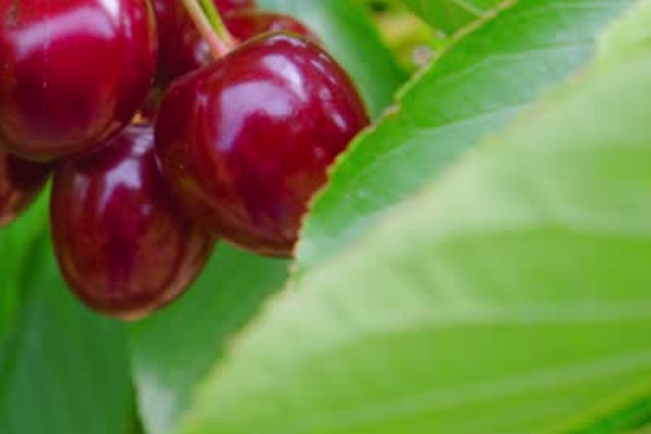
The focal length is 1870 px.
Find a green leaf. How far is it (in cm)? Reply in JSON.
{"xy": [510, 69], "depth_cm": 19.6}
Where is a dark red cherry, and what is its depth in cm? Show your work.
Pixel: (257, 139)
Edge pixels: (203, 224), (315, 45)
Size in the image = √((315 - 203)² + (224 - 45)²) = 211 px
True size ≈ 2.4 cm
Distance = focal length · true size / size in the image = 1870 · 2.4 / 211 = 21.3 cm
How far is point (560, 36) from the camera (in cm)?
19.7
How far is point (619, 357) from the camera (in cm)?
15.7
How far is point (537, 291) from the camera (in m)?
0.154
